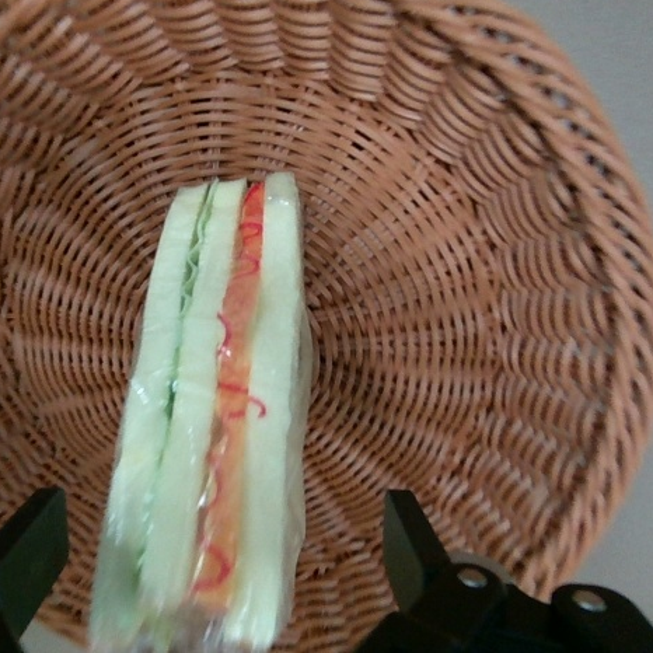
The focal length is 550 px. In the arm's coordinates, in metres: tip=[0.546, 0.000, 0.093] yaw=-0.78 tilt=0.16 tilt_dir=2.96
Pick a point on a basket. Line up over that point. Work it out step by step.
Basket: at (491, 261)
Spot straight below the gripper: (229, 498)
Error right in the image ≈ 0.091 m
Error up in the image ≈ 0.060 m
Image right, in the arm's axes = (cos(yaw), sin(yaw)) = (cos(-0.78), sin(-0.78)) = (0.711, -0.703)
Image up, in the arm's axes = (-sin(yaw), cos(yaw)) = (0.703, 0.711)
Move = error right × image right + error up × image up = 0.091 × (0.711, -0.703) + 0.060 × (0.703, 0.711) = (0.107, -0.021) m
Target = tip + move = (0.546, 0.000) + (0.107, -0.021) = (0.653, -0.021) m
Length of the move = √(0.107² + (-0.021)²) = 0.109 m
Lined up already (within 0.02 m)? 0.109 ≥ 0.02, so no
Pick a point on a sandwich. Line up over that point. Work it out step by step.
Sandwich: at (219, 428)
Spot straight below the gripper: (229, 498)
Error right in the image ≈ -0.001 m
Error up in the image ≈ 0.025 m
Image right, in the arm's axes = (cos(yaw), sin(yaw)) = (cos(-0.78), sin(-0.78)) = (0.711, -0.703)
Image up, in the arm's axes = (-sin(yaw), cos(yaw)) = (0.703, 0.711)
Move = error right × image right + error up × image up = -0.001 × (0.711, -0.703) + 0.025 × (0.703, 0.711) = (0.017, 0.018) m
Target = tip + move = (0.546, 0.000) + (0.017, 0.018) = (0.563, 0.018) m
Length of the move = √(0.017² + 0.018²) = 0.025 m
Lined up already (within 0.02 m)? 0.025 ≥ 0.02, so no
